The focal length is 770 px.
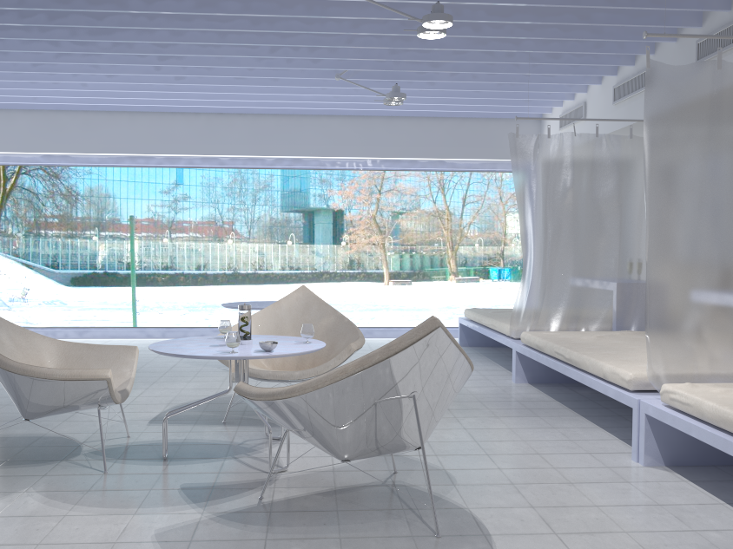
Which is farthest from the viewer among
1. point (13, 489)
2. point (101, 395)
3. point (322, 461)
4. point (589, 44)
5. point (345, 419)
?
point (589, 44)

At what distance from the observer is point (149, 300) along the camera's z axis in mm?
10072

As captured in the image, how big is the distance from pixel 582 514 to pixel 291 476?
1222 millimetres

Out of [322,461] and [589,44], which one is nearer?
[322,461]

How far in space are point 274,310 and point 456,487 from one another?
2051 mm

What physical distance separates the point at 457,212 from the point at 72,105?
16.2ft

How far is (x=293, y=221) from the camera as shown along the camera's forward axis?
10.2 metres

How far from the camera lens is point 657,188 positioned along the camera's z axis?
3.52 metres

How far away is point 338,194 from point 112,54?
14.5ft

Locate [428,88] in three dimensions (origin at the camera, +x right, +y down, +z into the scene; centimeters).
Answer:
(57, -170, 704)

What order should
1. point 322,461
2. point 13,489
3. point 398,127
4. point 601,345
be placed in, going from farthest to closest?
1. point 398,127
2. point 601,345
3. point 322,461
4. point 13,489

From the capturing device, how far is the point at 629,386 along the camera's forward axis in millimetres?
3709

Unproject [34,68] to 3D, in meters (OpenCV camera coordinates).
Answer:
(-2.77, -1.72, 6.45)

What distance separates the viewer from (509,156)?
8.55m

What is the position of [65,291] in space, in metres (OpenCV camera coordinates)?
(-3.91, 0.23, 10.00)

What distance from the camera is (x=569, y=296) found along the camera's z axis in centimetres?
575

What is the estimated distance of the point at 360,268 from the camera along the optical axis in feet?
33.7

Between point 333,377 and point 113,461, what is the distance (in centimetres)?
151

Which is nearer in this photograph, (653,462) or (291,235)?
(653,462)

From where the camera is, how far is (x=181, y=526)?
2.72 metres

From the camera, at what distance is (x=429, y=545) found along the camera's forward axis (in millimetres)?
2554

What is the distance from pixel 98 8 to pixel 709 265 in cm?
381

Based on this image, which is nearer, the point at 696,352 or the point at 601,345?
the point at 696,352
